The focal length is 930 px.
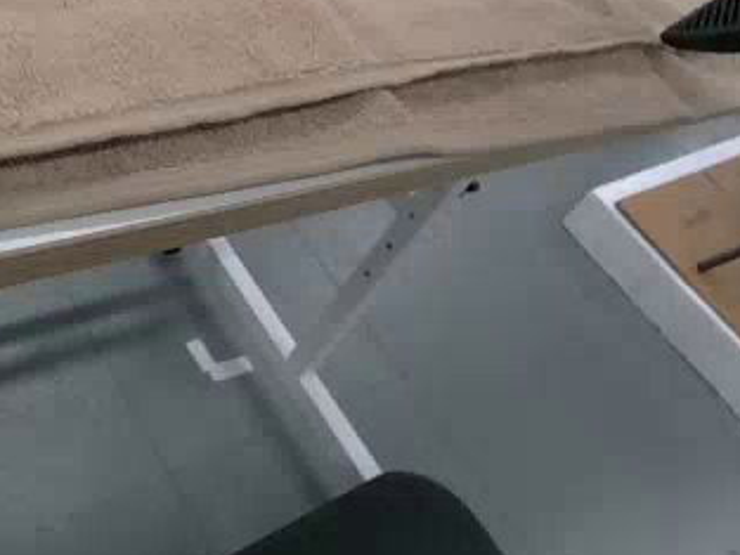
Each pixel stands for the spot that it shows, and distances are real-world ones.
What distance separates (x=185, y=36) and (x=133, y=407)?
0.922 metres

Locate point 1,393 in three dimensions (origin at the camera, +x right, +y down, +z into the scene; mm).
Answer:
(-426, 137, 1050)

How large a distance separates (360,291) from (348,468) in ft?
0.826

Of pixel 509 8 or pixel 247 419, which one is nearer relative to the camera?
pixel 509 8

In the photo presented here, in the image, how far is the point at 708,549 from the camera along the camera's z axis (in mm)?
1515

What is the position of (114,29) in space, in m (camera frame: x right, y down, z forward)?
(-0.072, -0.071, 0.253)

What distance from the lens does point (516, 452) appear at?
1434 mm

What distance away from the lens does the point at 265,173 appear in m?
0.262

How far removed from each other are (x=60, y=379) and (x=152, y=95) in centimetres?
92.4

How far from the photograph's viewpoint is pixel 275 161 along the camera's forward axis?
267 millimetres

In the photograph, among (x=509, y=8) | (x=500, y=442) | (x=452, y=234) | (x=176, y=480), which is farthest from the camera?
(x=452, y=234)

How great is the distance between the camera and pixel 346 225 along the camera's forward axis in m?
1.569

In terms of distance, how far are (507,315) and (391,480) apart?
2.599 ft

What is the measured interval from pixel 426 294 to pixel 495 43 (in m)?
1.190

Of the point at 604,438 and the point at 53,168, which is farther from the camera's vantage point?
the point at 604,438

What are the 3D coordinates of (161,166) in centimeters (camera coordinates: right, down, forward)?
(-5.5, -2.9, 24.0)

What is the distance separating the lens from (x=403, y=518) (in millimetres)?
829

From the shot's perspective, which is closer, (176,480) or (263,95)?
(263,95)

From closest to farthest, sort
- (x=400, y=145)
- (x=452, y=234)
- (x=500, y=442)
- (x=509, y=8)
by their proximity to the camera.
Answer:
1. (x=400, y=145)
2. (x=509, y=8)
3. (x=500, y=442)
4. (x=452, y=234)

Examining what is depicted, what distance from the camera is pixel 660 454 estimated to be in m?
1.593

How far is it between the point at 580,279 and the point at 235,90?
1579 millimetres

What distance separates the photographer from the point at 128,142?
238 millimetres

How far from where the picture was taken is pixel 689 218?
1.932 metres
